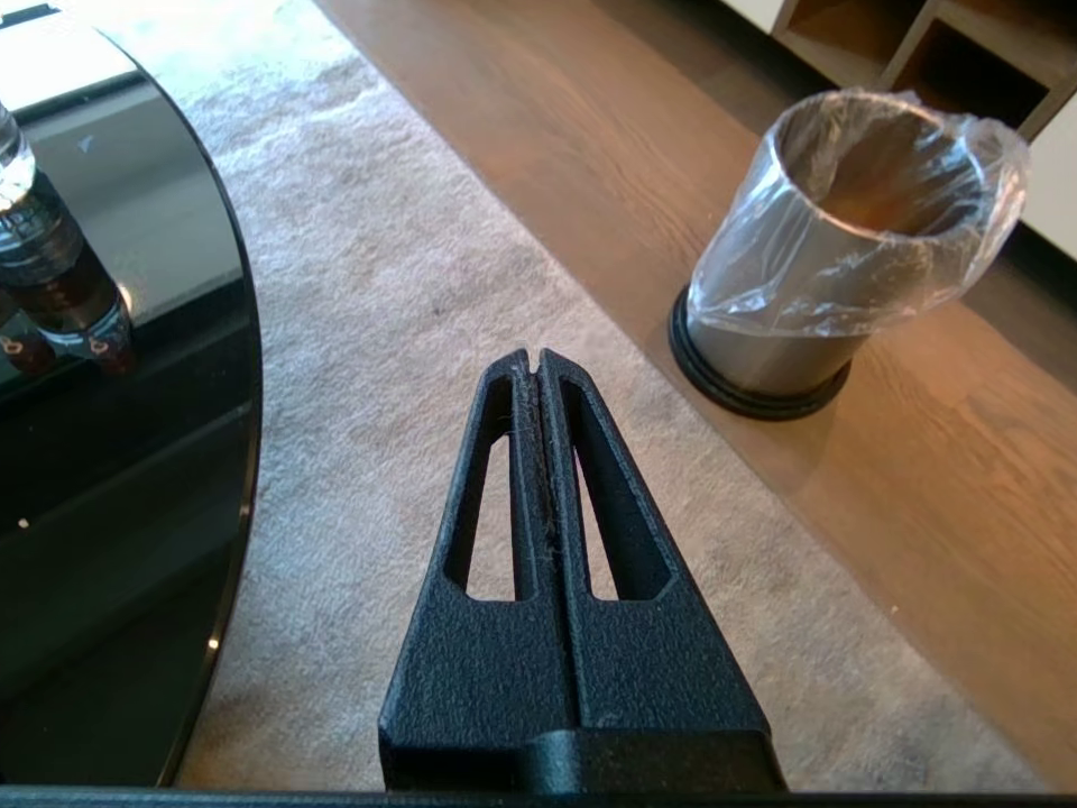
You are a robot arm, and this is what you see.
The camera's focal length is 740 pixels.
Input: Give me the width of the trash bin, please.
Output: Approximately 19.7 cm
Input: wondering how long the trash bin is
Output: Approximately 35.7 cm
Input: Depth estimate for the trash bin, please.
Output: Approximately 63.6 cm
